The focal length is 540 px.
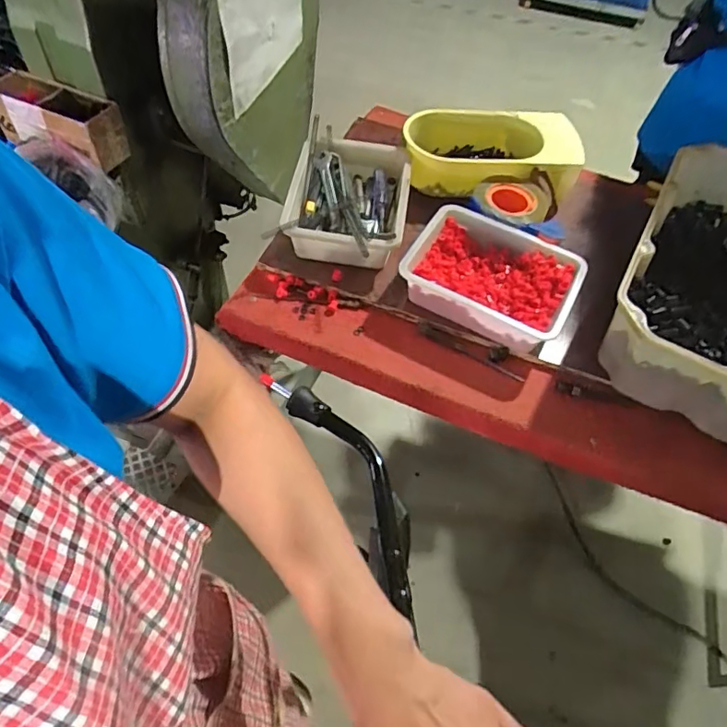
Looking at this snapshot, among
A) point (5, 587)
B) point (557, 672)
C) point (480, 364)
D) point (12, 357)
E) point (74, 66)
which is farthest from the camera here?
point (557, 672)

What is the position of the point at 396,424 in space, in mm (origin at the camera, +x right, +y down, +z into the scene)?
(93, 174, 1532)

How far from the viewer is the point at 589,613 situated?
4.467ft

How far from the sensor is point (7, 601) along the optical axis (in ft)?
0.548

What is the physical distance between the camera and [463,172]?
0.880m

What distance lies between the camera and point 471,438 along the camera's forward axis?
4.928ft

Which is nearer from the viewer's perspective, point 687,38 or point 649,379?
point 649,379

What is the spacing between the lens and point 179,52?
79.8 cm

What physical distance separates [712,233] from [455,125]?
46.0 centimetres

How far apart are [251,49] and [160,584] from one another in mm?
948

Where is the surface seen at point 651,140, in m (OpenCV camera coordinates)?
(0.580, -0.448, 1.086)

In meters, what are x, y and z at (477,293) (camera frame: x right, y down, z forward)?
(0.164, -0.100, 0.779)

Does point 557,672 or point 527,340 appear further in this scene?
point 557,672

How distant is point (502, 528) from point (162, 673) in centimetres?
131.3

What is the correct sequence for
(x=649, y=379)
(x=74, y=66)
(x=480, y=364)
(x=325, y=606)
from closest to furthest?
(x=325, y=606)
(x=649, y=379)
(x=480, y=364)
(x=74, y=66)

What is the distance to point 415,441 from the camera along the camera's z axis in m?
1.531

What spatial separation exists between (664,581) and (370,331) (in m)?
1.110

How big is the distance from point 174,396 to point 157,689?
149 millimetres

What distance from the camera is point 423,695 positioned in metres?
0.324

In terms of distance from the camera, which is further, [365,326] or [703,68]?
[703,68]

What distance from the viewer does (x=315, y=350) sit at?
30.84 inches

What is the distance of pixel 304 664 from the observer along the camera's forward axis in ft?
3.779

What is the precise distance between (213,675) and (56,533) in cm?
24.7
